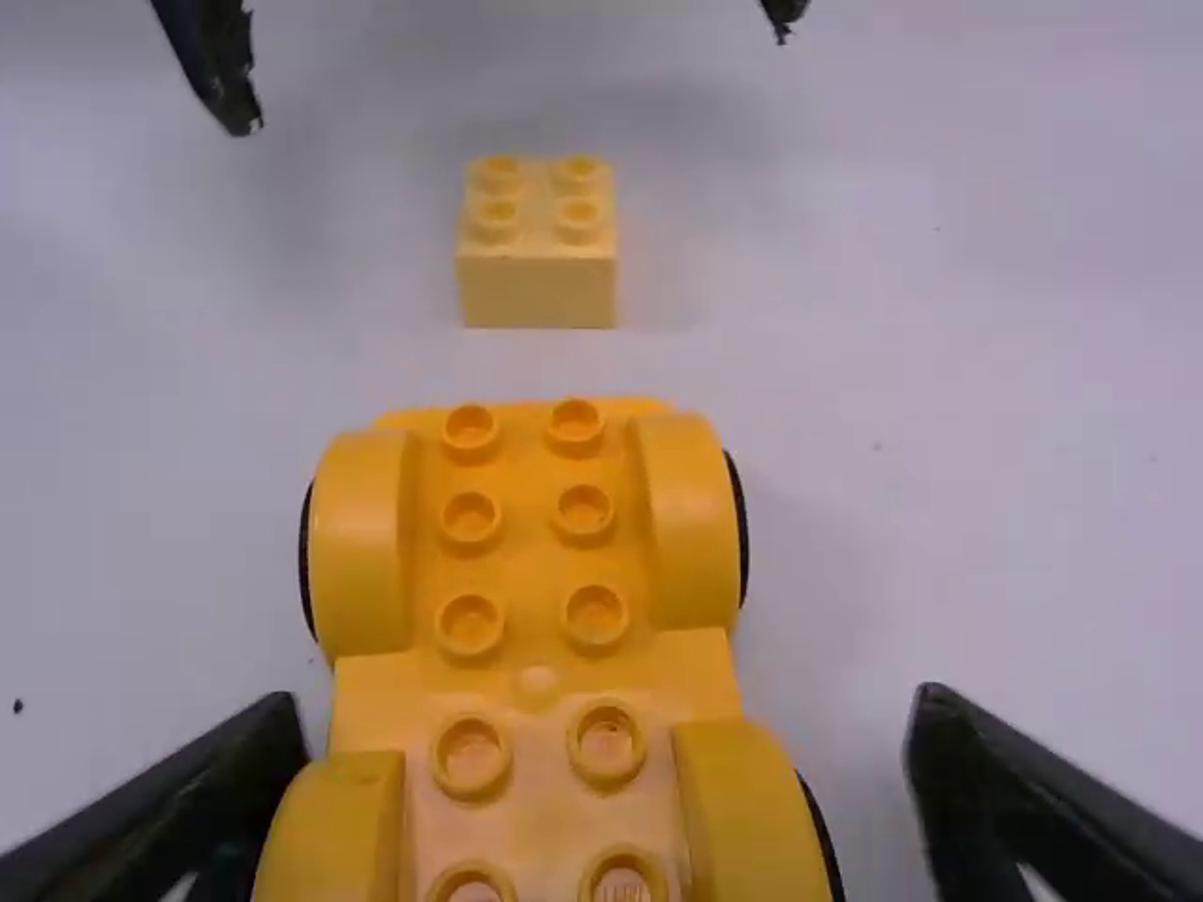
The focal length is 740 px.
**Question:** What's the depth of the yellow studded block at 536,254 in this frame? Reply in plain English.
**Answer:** The distance from the camera to the yellow studded block at 536,254 comes out to 145 mm.

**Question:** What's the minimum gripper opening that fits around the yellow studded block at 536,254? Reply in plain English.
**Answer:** The physical width of the yellow studded block at 536,254 comes out to 31 mm.

